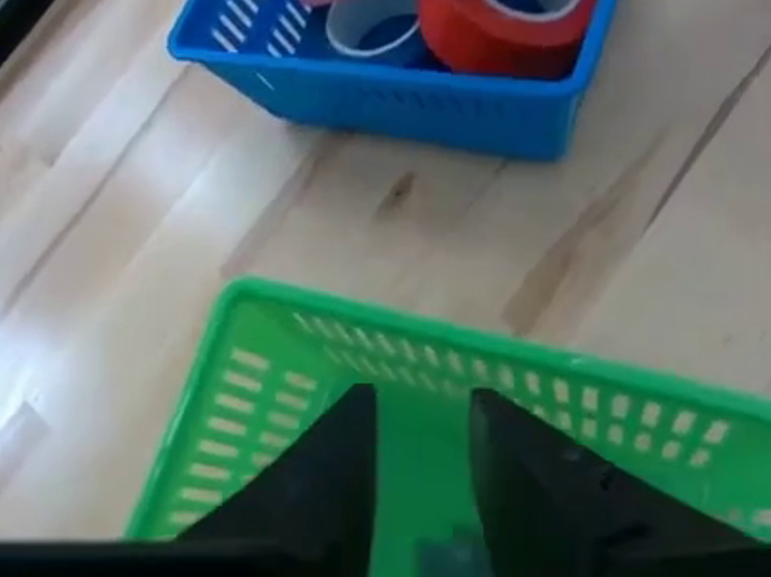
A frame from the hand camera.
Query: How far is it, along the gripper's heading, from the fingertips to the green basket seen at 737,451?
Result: 2.4cm
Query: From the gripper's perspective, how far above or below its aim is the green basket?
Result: down: 2.4cm
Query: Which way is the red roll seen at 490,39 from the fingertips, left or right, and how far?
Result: right: 2.9cm
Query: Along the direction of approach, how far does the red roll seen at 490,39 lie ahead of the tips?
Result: 11.8cm
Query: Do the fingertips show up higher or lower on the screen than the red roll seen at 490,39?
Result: lower
